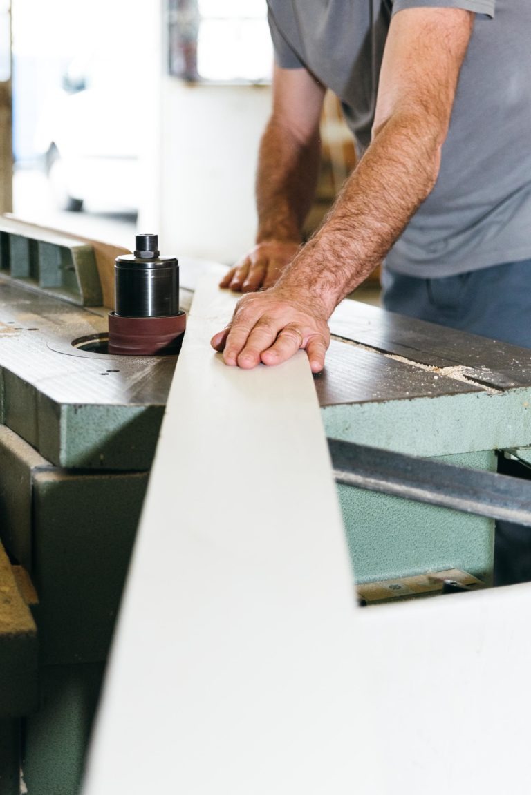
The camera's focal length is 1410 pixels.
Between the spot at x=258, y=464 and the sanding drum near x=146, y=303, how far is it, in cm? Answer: Approximately 65.1 cm.
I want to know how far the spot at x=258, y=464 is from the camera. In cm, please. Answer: Approximately 162.6 cm.
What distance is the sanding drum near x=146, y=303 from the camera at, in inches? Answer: Approximately 87.0 in.
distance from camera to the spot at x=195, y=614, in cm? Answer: Approximately 138.5 cm.
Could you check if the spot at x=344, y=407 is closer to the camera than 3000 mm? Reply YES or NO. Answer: YES.
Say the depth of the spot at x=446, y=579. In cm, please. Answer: Approximately 209.6 cm.
